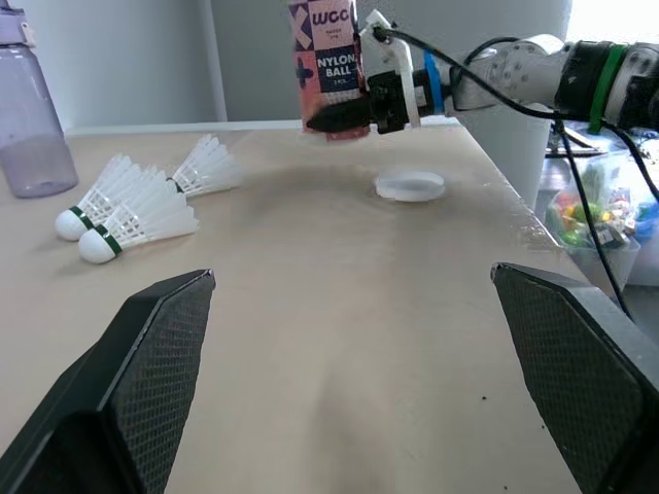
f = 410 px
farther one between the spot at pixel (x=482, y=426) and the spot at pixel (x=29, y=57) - the spot at pixel (x=29, y=57)
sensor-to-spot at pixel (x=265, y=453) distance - 15 centimetres
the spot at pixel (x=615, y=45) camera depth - 32 centimetres
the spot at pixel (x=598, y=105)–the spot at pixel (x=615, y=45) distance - 5 centimetres
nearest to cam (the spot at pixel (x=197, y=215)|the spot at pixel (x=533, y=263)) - the spot at pixel (x=533, y=263)
